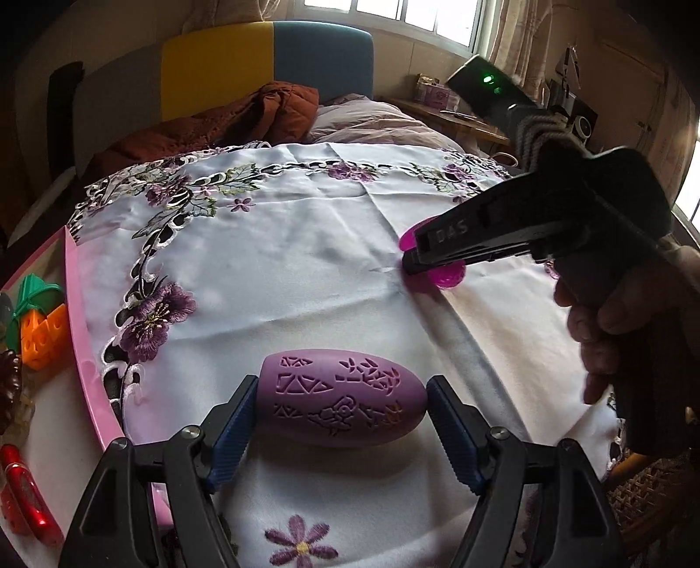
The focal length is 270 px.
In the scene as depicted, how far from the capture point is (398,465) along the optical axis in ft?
0.348

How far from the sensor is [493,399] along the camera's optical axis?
133 mm

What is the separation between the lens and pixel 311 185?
0.898 feet

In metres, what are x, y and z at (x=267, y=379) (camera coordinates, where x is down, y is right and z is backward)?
(0.030, -0.031, -0.102)

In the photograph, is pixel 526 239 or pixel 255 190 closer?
pixel 526 239

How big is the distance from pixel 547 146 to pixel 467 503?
0.155m

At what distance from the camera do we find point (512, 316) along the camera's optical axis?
0.596 ft

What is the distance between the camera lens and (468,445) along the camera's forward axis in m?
0.067

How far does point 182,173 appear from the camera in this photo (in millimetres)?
278

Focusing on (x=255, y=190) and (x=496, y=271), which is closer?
(x=496, y=271)

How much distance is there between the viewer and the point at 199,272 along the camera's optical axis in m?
0.169

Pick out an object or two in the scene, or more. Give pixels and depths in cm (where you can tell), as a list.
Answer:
- embroidered cloth (280,271): 18.0 cm
- pink tray (77,332)

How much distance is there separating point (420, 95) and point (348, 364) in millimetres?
1450

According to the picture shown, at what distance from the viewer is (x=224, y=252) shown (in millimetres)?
186

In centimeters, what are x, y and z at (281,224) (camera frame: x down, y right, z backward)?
(-6.9, -5.3, -21.8)

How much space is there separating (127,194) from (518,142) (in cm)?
39.7
